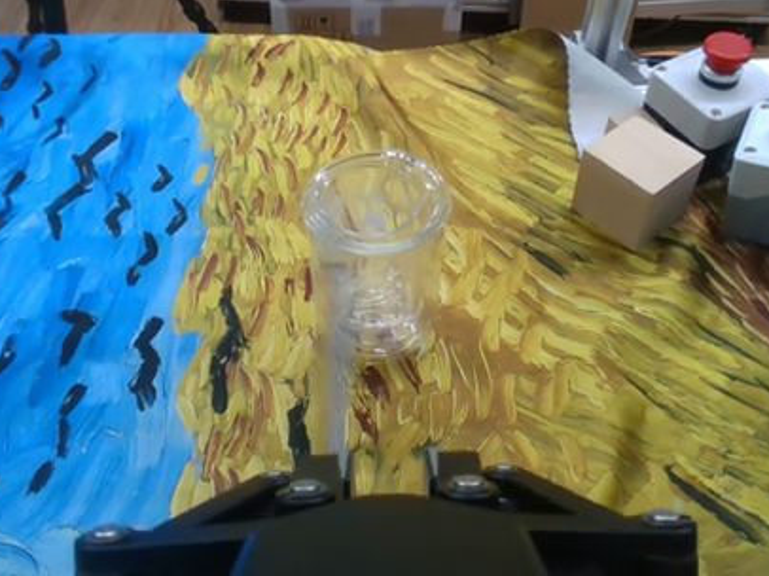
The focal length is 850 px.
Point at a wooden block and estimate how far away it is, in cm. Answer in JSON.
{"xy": [637, 175], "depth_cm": 57.4}
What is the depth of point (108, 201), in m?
0.622
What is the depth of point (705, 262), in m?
0.598
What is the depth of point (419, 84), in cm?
72.8
